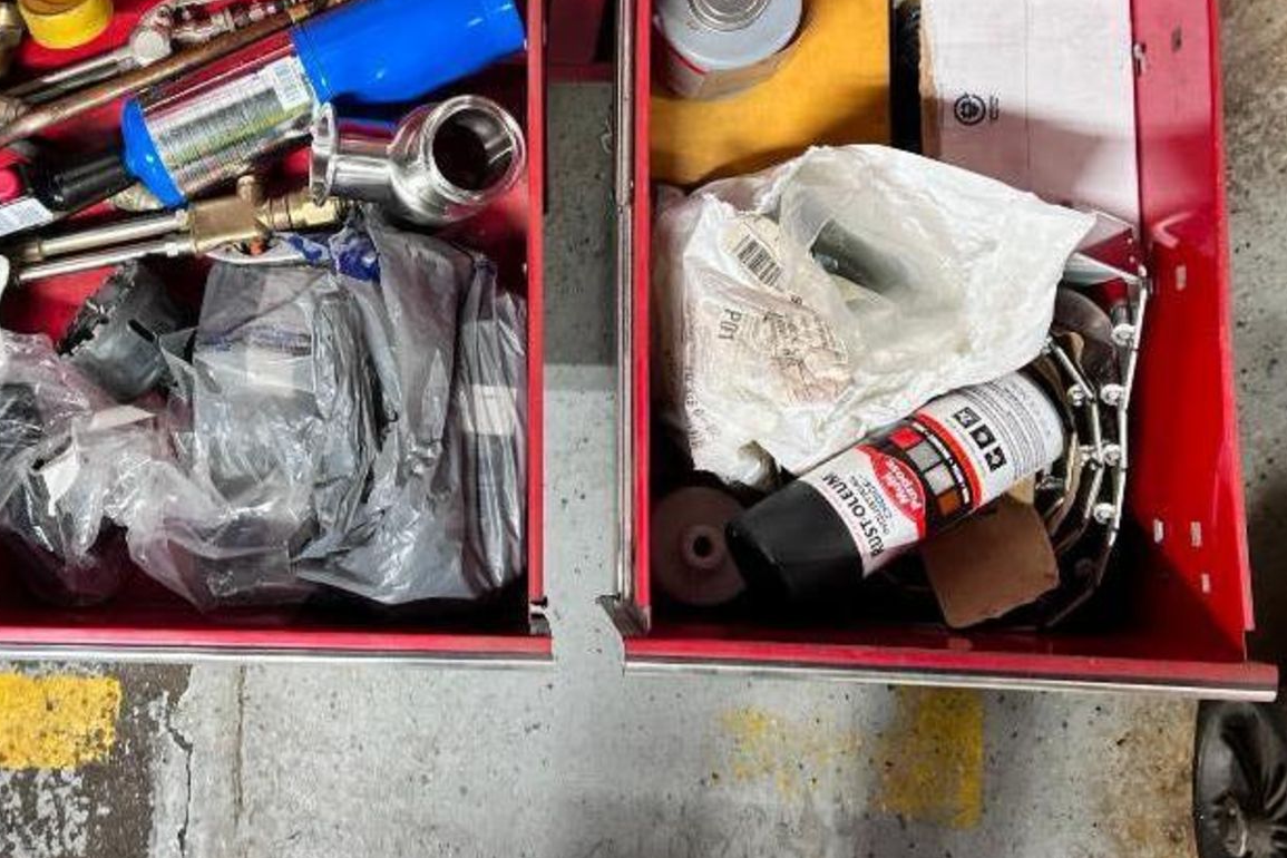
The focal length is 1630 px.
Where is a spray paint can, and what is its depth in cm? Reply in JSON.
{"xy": [895, 487], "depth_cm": 86.5}
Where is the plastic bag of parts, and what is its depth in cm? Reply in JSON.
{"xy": [841, 299], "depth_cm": 88.5}
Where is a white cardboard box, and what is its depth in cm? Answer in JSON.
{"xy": [1027, 66], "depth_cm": 94.2}
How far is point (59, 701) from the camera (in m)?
1.168
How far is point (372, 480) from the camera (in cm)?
90.6
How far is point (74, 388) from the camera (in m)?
0.965
